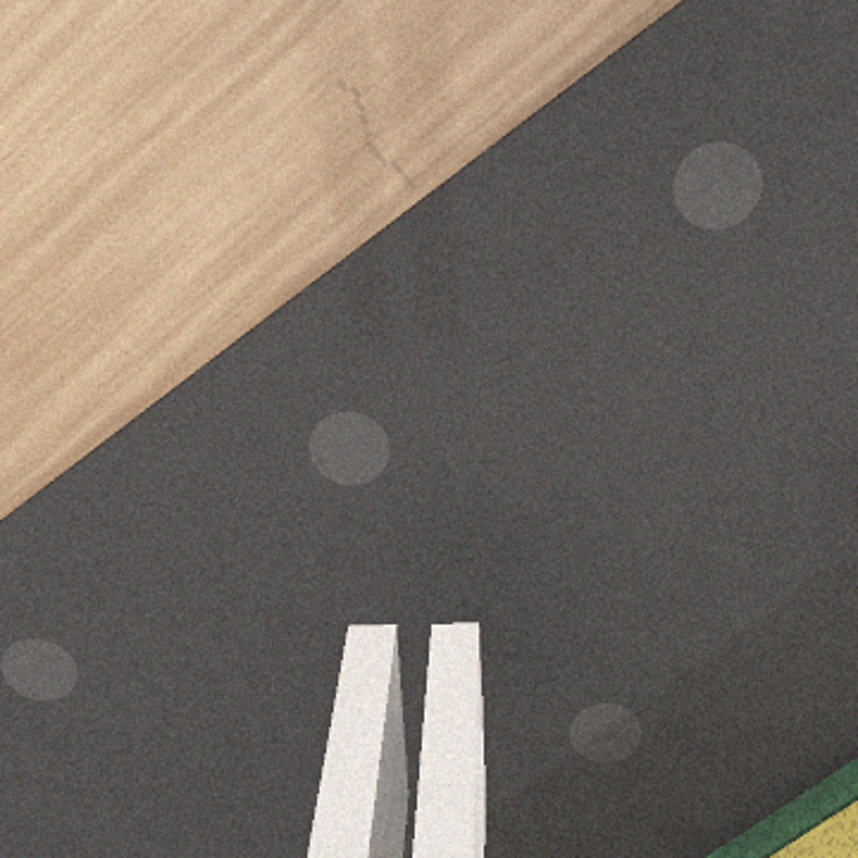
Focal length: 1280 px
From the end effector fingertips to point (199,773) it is 62 mm.
